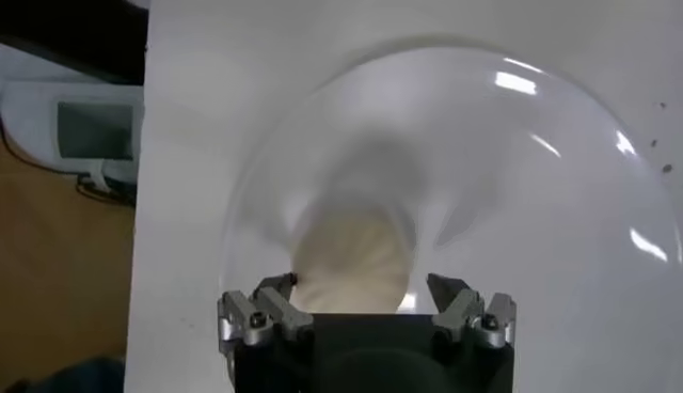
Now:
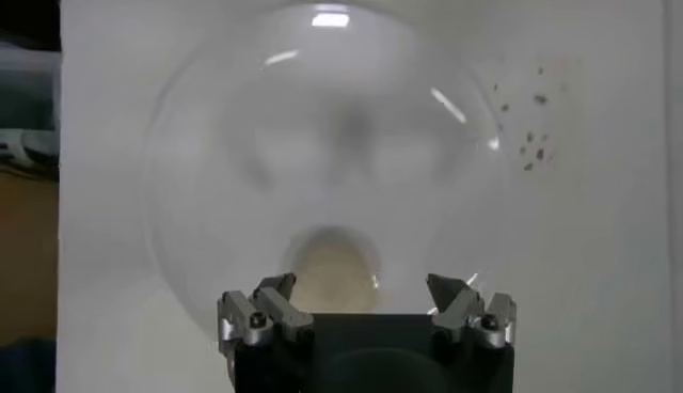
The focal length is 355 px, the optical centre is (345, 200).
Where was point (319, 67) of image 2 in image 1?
[431, 121]
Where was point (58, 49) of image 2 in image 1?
[138, 82]
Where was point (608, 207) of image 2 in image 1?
out of view
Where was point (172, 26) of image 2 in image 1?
[260, 74]
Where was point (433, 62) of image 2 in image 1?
[578, 113]
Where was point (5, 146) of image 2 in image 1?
[88, 175]
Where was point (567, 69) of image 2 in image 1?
out of view
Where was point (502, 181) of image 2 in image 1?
[667, 265]
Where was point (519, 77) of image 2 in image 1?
out of view
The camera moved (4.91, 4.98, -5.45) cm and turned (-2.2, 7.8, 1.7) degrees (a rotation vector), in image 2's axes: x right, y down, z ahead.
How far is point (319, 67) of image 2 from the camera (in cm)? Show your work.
Match in image 1: (431, 121)
Lens distortion: small
Without the rotation = (431, 121) rotated by (2.2, -7.8, -1.7) degrees = (379, 107)
Parallax in x = 379 - 319 = 60 px
Pixels from centre = 379 - 345 = 34 px
Depth = (focal length * move right - pixels from centre * move ahead) / parallax = (355 * 4.91 - 34 * (-5.45)) / 60 = (1743.05 - (-185.3)) / 60 = 1928.35 / 60 = 32.1 cm
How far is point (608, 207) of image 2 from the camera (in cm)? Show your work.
Match in image 1: out of view, so can't triangulate
Depth ~ 37.2 cm
